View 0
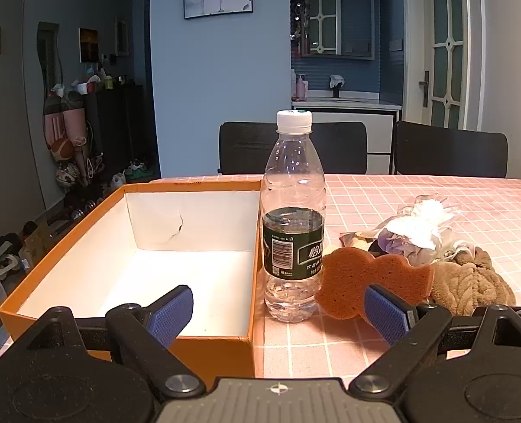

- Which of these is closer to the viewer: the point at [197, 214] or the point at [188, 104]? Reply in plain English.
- The point at [197, 214] is closest.
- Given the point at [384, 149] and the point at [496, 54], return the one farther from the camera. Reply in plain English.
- It would be the point at [384, 149].
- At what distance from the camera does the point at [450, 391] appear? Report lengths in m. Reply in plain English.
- The point at [450, 391] sits about 0.05 metres away.
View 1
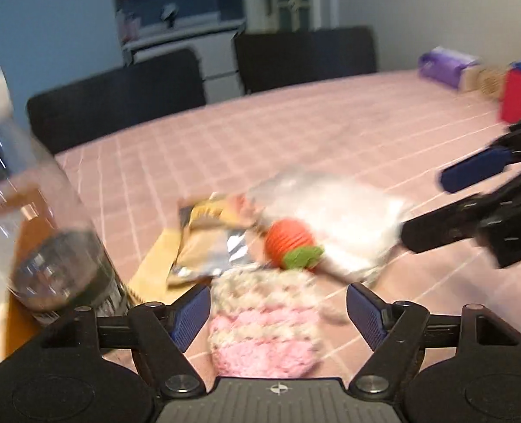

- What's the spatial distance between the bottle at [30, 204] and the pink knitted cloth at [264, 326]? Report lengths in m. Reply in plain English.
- The distance is about 0.17 metres.
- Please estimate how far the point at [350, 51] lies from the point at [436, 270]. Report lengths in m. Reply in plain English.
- They're about 0.71 metres apart.
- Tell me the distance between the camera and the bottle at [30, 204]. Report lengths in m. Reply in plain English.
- The bottle at [30, 204] sits about 0.11 metres away.
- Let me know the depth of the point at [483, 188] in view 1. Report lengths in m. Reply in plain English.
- The camera is 0.35 metres from the point at [483, 188] in view 1.
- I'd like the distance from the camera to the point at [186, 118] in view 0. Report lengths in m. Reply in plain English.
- Maybe 2.03 metres.
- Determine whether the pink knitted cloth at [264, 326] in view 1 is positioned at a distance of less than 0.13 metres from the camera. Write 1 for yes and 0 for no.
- 0
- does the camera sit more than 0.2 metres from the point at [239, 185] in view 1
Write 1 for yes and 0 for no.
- 1
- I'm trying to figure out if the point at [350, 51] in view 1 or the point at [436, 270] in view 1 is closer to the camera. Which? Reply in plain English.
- The point at [436, 270] in view 1, by the look of it.
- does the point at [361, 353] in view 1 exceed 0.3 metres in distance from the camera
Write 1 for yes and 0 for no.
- 0
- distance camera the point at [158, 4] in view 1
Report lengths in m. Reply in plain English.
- Depth: 1.91 metres.
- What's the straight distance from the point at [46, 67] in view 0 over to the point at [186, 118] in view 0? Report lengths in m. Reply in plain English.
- Straight line: 1.53 metres.
